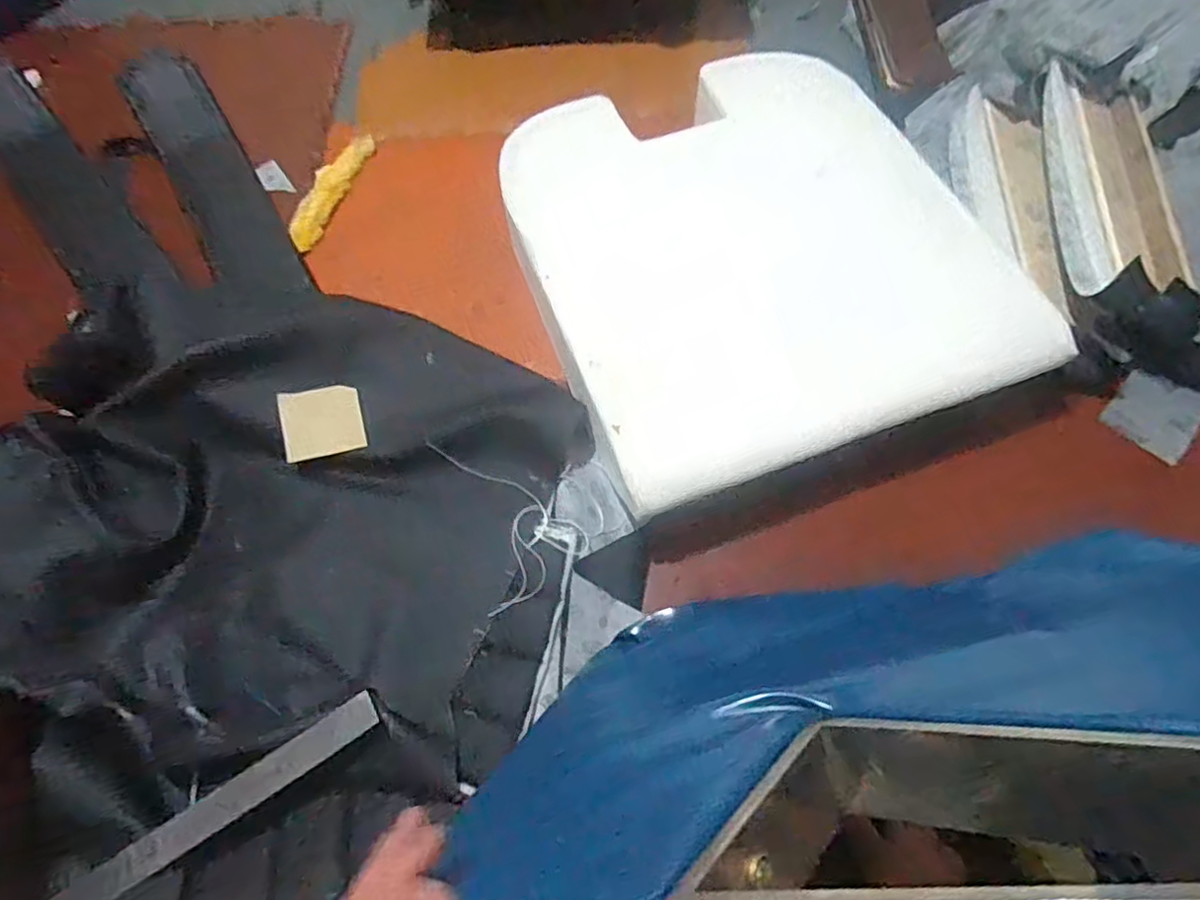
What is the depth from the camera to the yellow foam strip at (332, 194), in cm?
95.3
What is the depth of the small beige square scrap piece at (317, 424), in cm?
71.8
